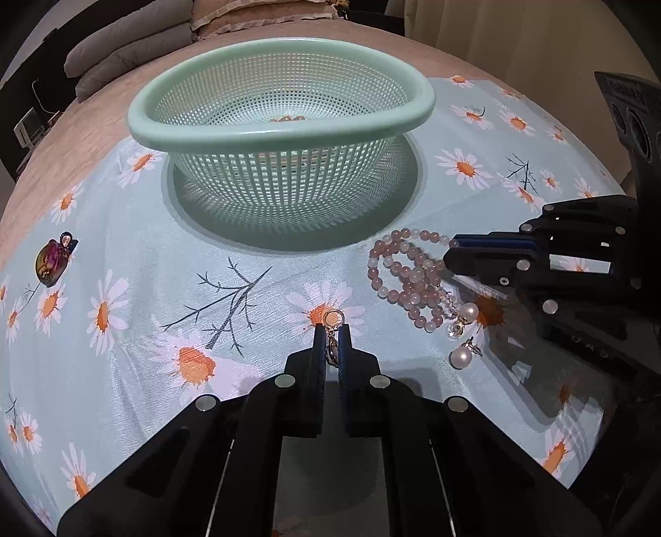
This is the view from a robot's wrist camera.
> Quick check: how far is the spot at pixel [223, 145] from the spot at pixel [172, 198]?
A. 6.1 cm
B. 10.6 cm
B. 10.6 cm
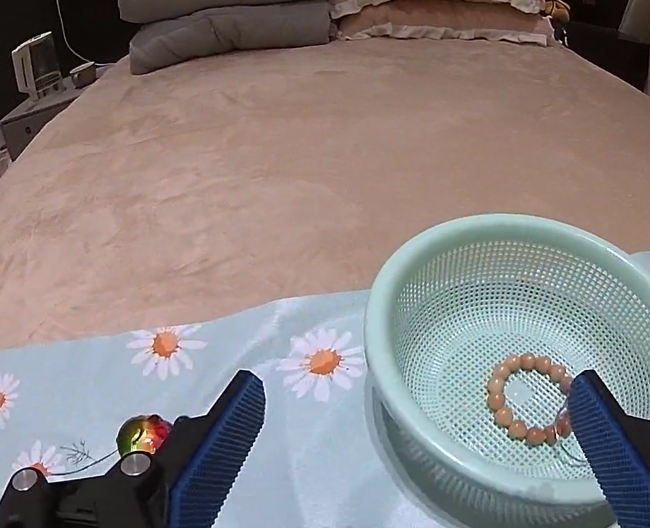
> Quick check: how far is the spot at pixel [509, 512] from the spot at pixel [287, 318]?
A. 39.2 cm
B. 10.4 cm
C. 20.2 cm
C. 20.2 cm
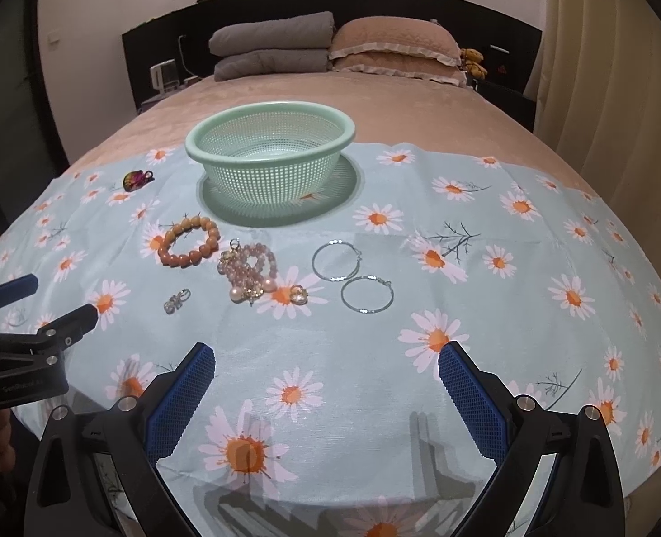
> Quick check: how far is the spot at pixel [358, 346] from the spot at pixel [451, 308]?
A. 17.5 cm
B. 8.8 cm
B. 8.8 cm
